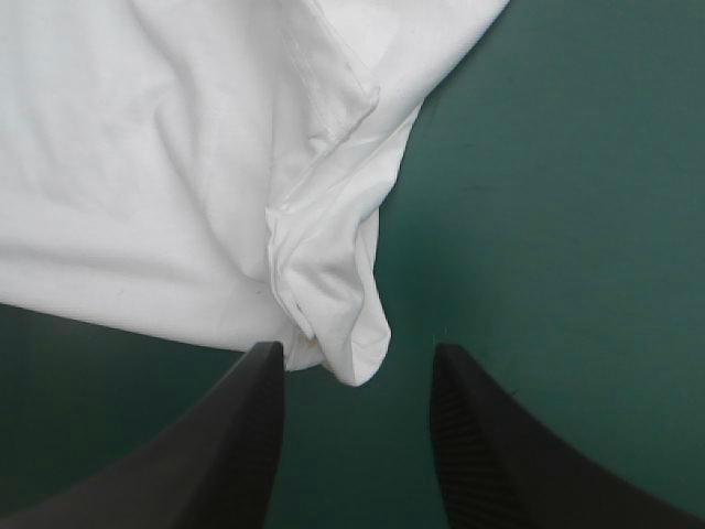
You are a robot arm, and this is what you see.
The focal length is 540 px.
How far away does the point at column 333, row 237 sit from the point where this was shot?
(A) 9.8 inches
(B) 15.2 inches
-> (A)
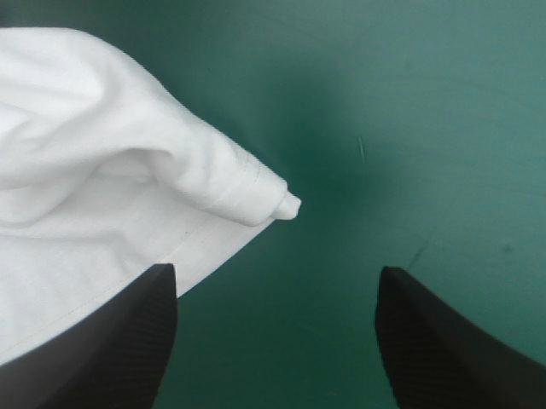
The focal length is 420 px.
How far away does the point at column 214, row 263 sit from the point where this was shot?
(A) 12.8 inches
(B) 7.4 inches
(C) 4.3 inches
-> (B)
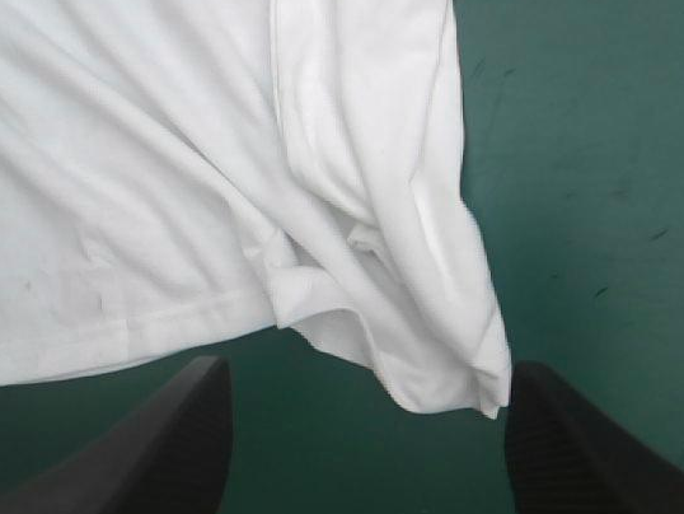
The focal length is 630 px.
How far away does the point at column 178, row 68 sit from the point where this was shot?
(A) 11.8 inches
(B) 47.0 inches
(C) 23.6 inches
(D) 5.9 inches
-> (A)
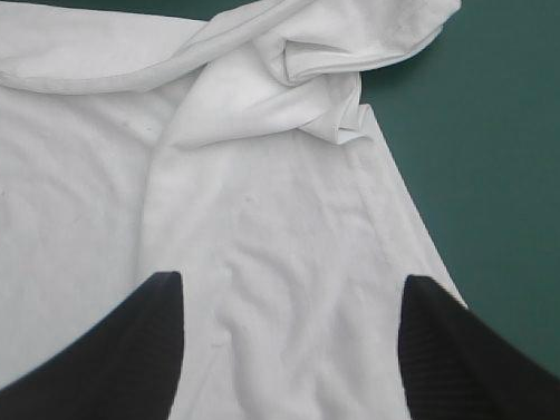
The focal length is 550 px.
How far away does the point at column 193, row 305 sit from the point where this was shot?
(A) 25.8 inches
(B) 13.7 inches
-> (B)
